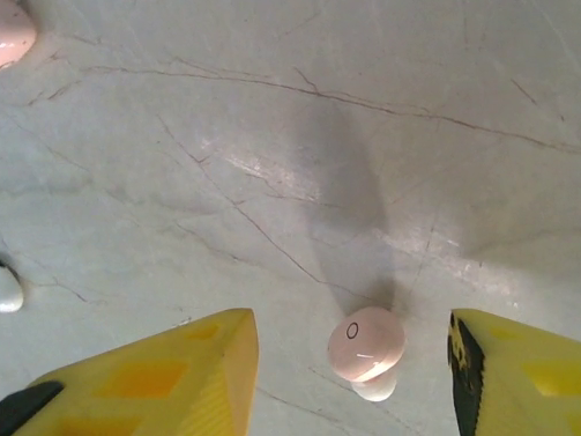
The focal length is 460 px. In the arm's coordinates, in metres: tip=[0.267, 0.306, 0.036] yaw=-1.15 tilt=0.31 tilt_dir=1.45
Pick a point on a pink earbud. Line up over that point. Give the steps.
Pink earbud: pixel (365, 345)
Where the gripper would land: (376, 269)
Offset right in the image: about -0.001 m
Offset up in the image: about -0.018 m
Image right, in the arm's axes = (cos(yaw), sin(yaw)) = (cos(-1.15), sin(-1.15)) = (0.408, -0.913)
Image up, in the arm's axes = (-sin(yaw), cos(yaw)) = (0.913, 0.408)
Move = offset right * image right + offset up * image up = -0.001 * (0.408, -0.913) + (-0.018) * (0.913, 0.408) = (-0.017, -0.006) m
New position = tip + move = (0.267, 0.306) + (-0.017, -0.006) = (0.250, 0.300) m
Distance to move = sqrt((-0.017)^2 + (-0.006)^2) = 0.018 m
Lined up before moving (within 0.02 m)? 0.018 < 0.02, so yes
